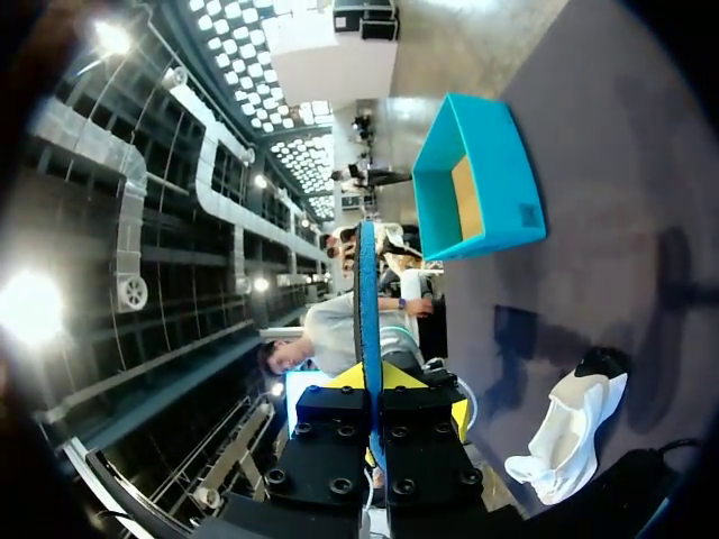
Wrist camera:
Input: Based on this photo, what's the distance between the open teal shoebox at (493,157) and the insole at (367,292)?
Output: From the open teal shoebox at (493,157) to the insole at (367,292) it is 38.1 centimeters.
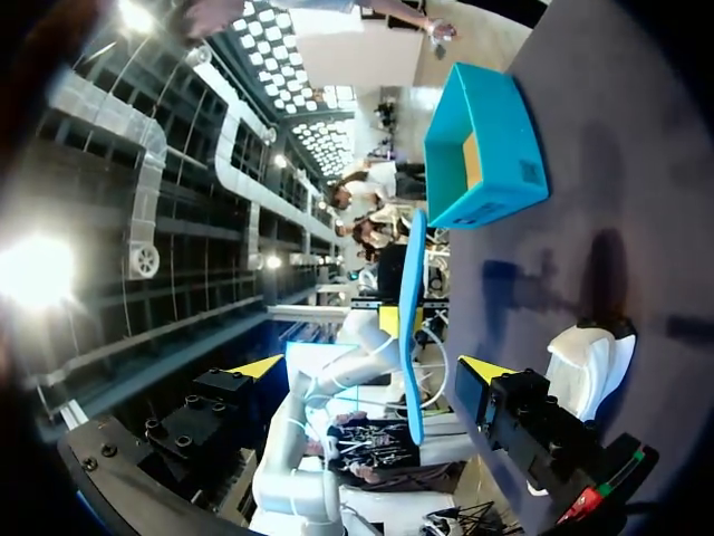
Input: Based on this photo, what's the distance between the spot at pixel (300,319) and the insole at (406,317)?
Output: From the spot at pixel (300,319) to the insole at (406,317) it is 663.3 centimeters.
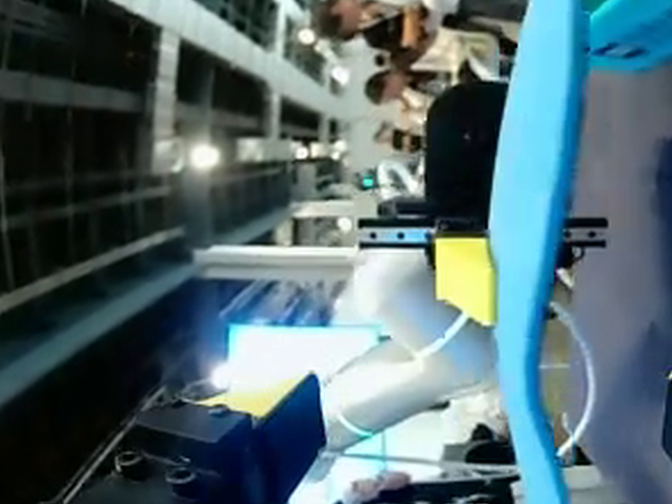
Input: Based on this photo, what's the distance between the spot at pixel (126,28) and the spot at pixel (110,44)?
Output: From the spot at pixel (126,28) to the spot at pixel (110,44) it is 33.4 centimeters.
